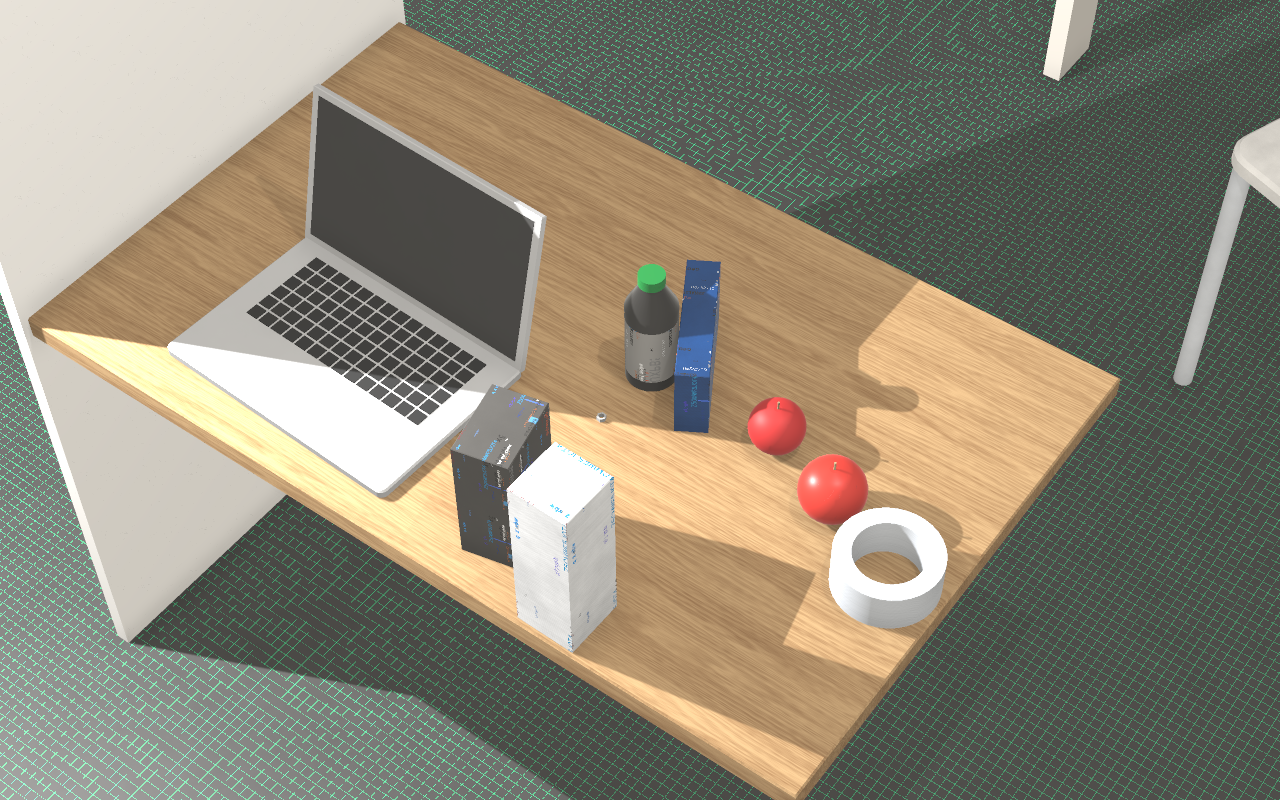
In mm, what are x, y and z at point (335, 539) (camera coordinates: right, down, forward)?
(-430, 197, 2974)

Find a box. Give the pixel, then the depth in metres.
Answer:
[495, 467], 2.033 metres

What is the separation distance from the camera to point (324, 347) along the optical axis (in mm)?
2334

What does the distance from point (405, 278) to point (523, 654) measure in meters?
0.69

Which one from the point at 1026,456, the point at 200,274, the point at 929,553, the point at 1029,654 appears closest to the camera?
the point at 929,553

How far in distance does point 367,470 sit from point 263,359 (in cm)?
20.3

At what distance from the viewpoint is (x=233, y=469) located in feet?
9.45

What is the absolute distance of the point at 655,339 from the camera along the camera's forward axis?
7.352 ft

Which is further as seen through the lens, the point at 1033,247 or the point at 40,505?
the point at 1033,247

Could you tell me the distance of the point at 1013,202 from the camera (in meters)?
3.41

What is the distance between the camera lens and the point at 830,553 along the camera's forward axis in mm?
2162

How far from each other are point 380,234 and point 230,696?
0.78 m

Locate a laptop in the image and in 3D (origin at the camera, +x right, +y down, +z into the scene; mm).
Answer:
(379,303), at (-294, -109, 2376)

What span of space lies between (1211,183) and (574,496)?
1845 mm

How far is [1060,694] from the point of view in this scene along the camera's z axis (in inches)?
110.26

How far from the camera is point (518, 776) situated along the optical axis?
2.72m

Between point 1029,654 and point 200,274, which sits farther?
point 1029,654

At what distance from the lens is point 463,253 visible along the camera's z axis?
2284mm

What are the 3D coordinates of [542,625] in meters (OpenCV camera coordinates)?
(-0.097, 0.224, 2.087)
